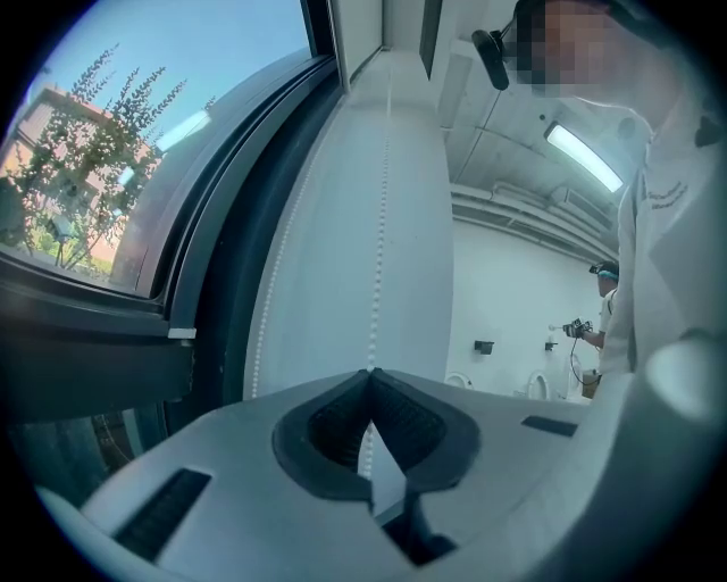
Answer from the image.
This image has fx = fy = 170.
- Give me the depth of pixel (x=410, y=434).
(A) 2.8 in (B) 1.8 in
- A
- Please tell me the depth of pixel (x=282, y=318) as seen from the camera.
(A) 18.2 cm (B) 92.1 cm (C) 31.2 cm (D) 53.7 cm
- A
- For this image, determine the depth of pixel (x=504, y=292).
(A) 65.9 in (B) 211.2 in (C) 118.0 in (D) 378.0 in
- A
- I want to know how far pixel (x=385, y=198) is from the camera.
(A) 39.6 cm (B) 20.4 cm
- B
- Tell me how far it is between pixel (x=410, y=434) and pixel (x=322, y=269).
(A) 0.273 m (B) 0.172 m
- B
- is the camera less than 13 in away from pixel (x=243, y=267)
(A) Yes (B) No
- A
